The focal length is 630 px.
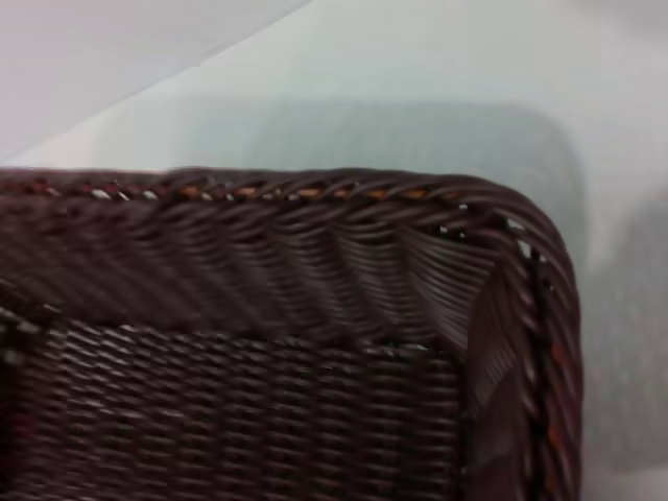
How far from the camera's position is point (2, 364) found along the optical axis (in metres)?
0.345

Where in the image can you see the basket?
(314, 312)
